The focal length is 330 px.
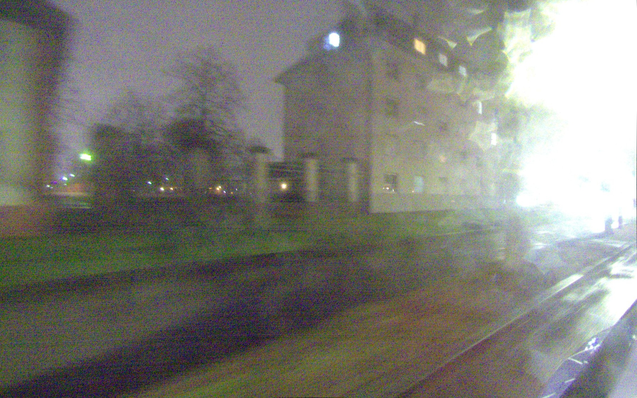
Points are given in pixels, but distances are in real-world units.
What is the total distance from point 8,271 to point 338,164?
69.4 feet

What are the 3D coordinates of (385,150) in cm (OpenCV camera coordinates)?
(509, -304, 2348)

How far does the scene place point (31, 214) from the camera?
11041 mm

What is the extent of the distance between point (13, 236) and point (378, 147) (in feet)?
63.2

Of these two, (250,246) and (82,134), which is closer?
(250,246)

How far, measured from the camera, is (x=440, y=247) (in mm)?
8941

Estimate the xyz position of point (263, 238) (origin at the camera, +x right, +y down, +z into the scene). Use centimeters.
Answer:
(-149, 124, 981)

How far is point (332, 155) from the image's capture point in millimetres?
25602

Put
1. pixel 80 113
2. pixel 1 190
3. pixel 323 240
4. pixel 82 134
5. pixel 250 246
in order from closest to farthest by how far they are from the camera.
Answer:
pixel 250 246, pixel 323 240, pixel 1 190, pixel 82 134, pixel 80 113

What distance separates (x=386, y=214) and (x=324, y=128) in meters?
9.27

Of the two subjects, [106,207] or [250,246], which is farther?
[106,207]

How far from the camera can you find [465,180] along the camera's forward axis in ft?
104

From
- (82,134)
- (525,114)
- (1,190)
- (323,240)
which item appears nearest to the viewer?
(525,114)

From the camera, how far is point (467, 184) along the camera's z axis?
105 ft

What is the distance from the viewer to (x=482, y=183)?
34034 millimetres

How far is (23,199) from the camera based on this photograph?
11.0 meters

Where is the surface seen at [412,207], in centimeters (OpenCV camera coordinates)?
(773, 95, 2580)

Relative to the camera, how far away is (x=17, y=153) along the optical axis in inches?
429

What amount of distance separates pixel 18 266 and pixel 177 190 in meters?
8.87

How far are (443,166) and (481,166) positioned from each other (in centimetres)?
767

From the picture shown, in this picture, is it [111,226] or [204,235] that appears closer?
[204,235]

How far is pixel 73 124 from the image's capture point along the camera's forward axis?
2674 centimetres

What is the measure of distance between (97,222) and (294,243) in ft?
27.1
